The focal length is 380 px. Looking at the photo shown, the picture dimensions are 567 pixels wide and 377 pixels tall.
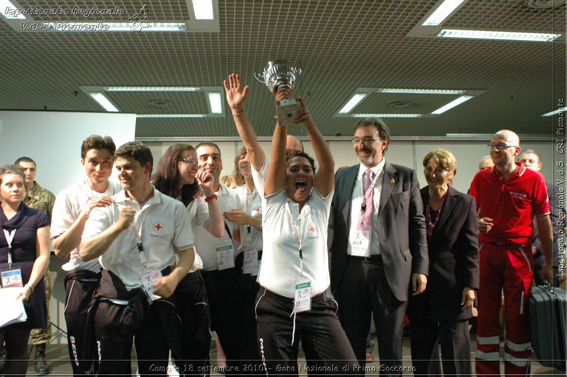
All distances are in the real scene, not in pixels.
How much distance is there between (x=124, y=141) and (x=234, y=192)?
1.50 meters

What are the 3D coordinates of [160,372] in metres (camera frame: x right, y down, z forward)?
(-0.58, 0.87, 1.79)

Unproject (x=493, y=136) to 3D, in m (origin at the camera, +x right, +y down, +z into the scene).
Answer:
(1.56, -0.38, 2.83)

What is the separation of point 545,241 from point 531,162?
3.56ft

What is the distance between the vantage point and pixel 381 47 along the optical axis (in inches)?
173

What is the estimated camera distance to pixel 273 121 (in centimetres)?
670

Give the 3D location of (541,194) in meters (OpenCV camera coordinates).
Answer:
(1.88, 0.04, 2.77)

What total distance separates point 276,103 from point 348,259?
98 centimetres

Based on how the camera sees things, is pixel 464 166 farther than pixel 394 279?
Yes

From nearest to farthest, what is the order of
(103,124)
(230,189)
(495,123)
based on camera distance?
1. (230,189)
2. (103,124)
3. (495,123)

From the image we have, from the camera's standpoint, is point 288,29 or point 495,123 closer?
point 288,29

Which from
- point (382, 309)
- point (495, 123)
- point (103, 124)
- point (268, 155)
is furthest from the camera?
point (495, 123)

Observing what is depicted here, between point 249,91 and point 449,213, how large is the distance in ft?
12.3

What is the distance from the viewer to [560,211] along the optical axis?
3.05 metres

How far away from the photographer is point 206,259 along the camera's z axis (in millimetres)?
2354

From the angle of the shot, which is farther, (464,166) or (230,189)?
(464,166)

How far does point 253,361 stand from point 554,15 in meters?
4.32

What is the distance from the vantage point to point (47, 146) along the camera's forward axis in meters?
3.25

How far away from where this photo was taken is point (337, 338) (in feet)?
5.59

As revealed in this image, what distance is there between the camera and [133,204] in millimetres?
1911

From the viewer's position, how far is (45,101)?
5.85 m

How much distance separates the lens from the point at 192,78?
5109mm

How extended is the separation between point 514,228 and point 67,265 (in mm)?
3034
